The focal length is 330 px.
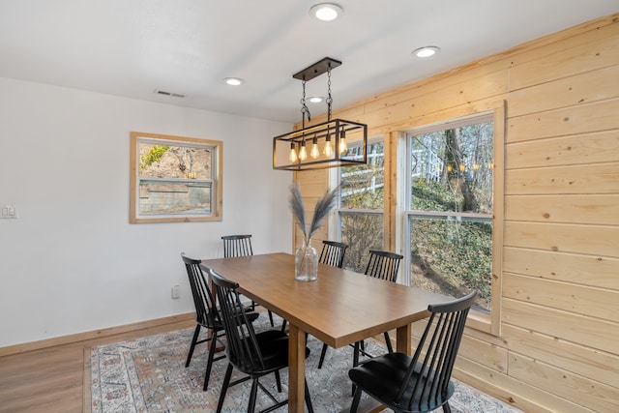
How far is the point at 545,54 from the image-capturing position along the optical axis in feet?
6.95

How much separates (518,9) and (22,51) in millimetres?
3275

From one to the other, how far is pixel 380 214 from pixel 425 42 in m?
1.72

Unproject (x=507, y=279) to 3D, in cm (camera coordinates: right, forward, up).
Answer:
(137, 229, -50)

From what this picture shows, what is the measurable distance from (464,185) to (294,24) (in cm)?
179

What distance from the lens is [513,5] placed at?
179 centimetres

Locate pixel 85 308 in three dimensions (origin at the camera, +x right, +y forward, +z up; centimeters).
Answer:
(-222, 327, -100)

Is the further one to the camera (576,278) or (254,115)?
(254,115)

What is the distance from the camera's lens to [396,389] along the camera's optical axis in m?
1.57

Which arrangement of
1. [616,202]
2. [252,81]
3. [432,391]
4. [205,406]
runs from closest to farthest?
1. [432,391]
2. [616,202]
3. [205,406]
4. [252,81]

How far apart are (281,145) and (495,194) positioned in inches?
114

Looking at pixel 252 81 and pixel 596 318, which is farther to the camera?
pixel 252 81

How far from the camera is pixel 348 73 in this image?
2762 millimetres

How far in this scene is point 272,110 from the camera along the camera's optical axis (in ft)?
13.0

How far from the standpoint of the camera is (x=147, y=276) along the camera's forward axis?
142 inches

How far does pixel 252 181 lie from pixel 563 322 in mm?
3416

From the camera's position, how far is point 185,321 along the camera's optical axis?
3.75 metres

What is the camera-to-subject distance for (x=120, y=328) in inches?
134

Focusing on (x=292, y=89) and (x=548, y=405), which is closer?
(x=548, y=405)

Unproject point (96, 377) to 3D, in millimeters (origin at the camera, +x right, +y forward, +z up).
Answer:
(-1639, 2543, -1316)

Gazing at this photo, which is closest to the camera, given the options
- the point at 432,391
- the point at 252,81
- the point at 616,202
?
the point at 432,391

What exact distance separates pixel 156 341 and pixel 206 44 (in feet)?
8.80

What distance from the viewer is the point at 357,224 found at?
3.75 meters
